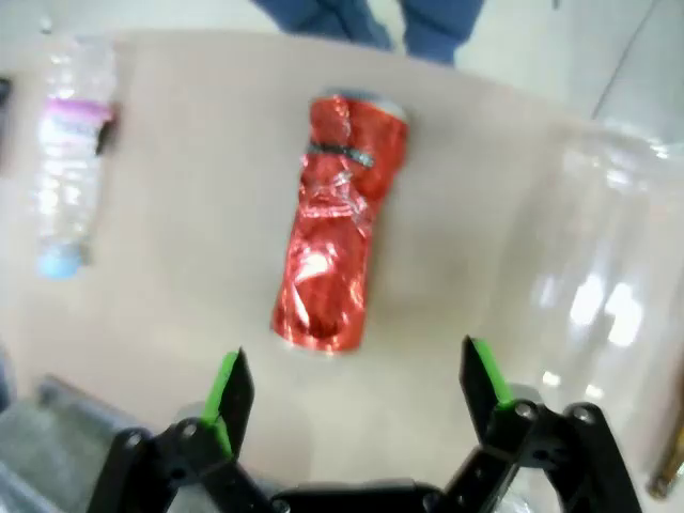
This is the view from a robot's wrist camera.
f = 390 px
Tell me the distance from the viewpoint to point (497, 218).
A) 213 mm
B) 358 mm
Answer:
A) 213 mm
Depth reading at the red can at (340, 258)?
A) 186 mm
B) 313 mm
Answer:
A) 186 mm
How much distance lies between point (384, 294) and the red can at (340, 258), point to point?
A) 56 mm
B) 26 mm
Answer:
A) 56 mm
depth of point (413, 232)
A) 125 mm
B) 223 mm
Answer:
B) 223 mm
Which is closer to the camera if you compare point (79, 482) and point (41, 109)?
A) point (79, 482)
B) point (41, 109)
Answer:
A) point (79, 482)
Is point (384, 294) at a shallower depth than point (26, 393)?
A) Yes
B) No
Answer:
A) Yes
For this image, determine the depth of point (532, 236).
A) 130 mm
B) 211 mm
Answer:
B) 211 mm
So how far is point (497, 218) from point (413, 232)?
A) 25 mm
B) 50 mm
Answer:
B) 50 mm
